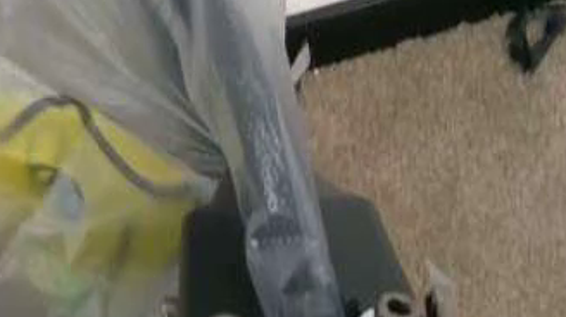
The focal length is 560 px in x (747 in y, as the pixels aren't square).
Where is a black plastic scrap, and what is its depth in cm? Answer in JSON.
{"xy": [556, 16], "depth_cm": 50.9}
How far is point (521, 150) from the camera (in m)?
0.46
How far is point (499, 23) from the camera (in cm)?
51.8
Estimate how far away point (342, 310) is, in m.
0.10
